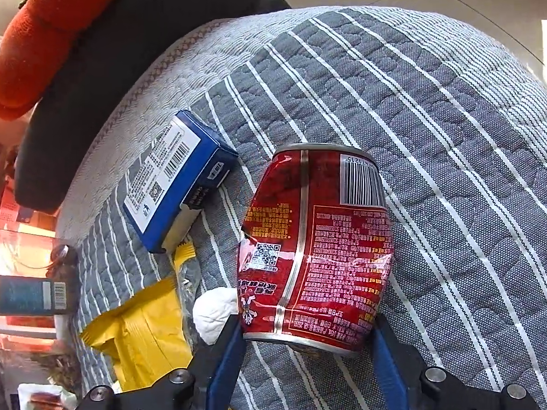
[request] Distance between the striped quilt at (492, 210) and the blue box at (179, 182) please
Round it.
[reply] Approx. 18 cm.
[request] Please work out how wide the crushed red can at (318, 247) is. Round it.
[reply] Approx. 6 cm.
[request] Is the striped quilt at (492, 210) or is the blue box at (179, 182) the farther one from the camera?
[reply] The blue box.
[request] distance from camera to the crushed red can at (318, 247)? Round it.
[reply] Approx. 10 cm.
